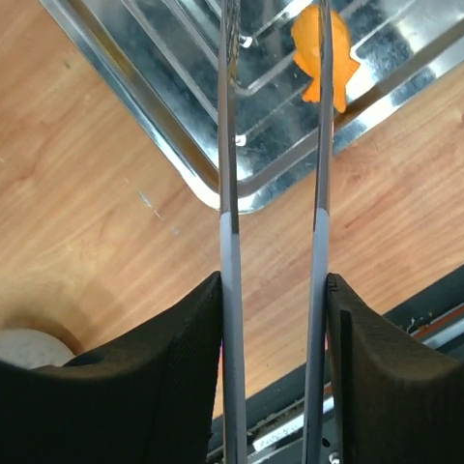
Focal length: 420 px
Is the gripper pointing at the orange fish-shaped pastry tightly enough, meaning within 5 cm?
Yes.
Estimate the camera's range to the orange fish-shaped pastry. Answer in centimeters. A rough figure will do.
24
